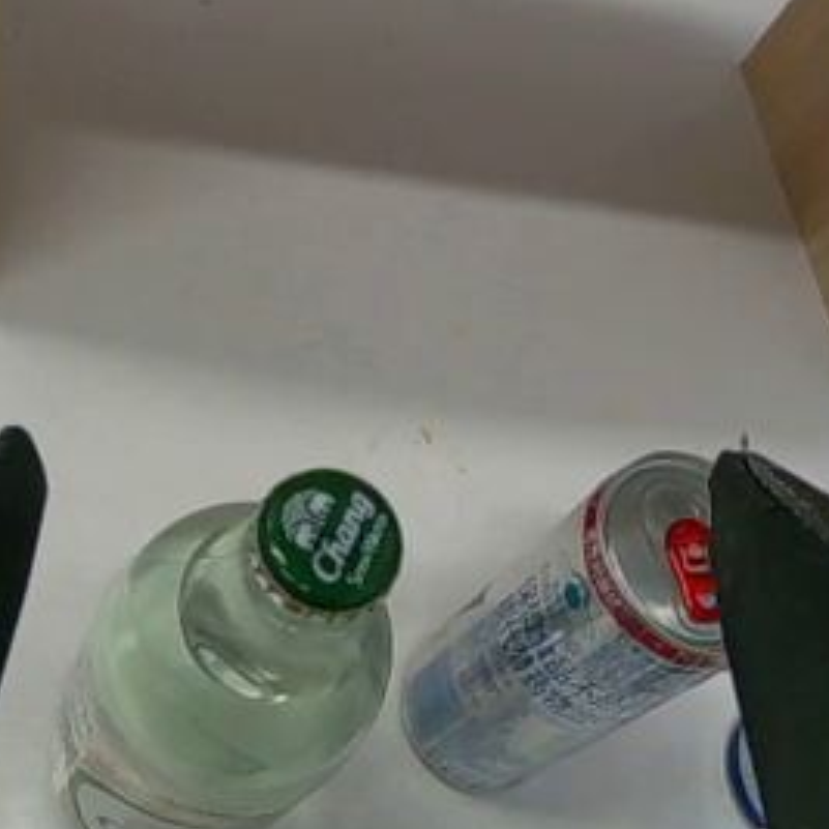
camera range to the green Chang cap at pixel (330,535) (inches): 8.4
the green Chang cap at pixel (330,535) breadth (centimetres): 2.5
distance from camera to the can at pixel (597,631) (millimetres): 284
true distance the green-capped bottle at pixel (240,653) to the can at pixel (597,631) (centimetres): 9.2
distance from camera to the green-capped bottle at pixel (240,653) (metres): 0.232
